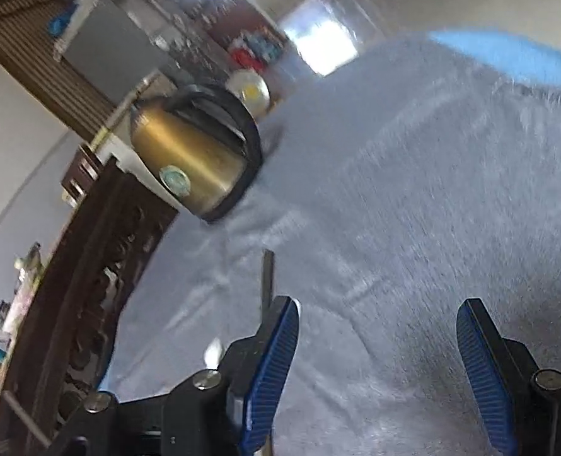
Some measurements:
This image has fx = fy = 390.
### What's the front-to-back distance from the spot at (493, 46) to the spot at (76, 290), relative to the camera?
About 417 millimetres.

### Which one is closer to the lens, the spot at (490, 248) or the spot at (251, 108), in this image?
The spot at (490, 248).

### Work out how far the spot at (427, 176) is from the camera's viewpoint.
About 315 millimetres.

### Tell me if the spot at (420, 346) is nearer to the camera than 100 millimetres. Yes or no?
No.

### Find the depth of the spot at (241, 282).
About 461 millimetres.

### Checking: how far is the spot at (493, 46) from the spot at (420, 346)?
About 325 millimetres.

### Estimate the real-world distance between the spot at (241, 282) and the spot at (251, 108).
About 2349 millimetres.

